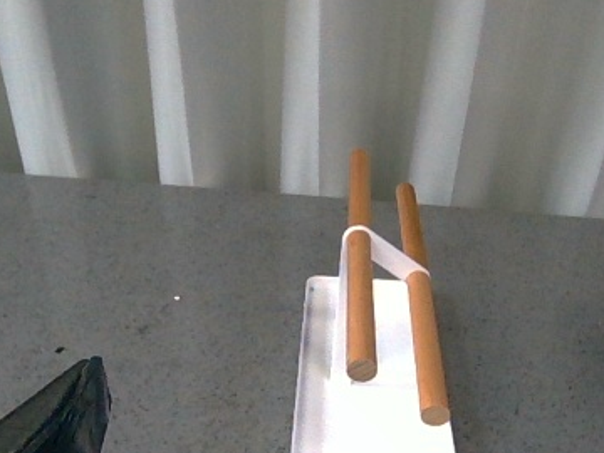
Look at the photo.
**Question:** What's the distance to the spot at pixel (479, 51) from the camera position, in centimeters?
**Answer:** 64.2 cm

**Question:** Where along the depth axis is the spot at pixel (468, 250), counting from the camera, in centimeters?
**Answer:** 66.3 cm

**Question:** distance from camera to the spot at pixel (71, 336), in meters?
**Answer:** 0.527 m

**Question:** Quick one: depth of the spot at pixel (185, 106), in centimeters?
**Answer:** 70.4 cm

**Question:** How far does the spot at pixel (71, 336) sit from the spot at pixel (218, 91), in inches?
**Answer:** 12.3 in

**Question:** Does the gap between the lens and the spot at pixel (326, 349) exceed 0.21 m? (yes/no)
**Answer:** yes

